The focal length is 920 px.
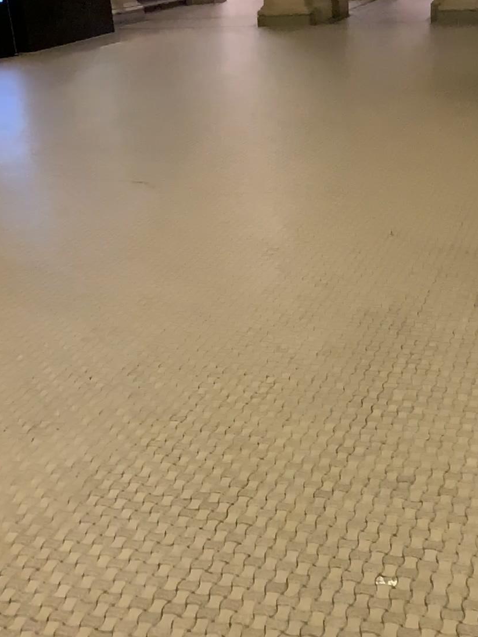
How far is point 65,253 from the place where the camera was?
4421 mm

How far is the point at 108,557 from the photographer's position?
7.16ft

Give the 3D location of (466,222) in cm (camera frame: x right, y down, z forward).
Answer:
(108, -46, 437)

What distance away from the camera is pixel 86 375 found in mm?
3165

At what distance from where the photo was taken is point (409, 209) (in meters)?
4.59

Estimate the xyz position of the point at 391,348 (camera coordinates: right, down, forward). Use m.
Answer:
(0.53, 0.10, 3.18)

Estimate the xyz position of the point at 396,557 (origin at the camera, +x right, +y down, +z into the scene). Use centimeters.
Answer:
(36, 55, 209)

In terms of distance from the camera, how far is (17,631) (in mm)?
1964

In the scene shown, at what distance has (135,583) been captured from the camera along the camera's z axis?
2081mm

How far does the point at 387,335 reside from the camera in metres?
3.29

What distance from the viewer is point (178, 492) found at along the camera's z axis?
2429 mm

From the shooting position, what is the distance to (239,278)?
3931 mm
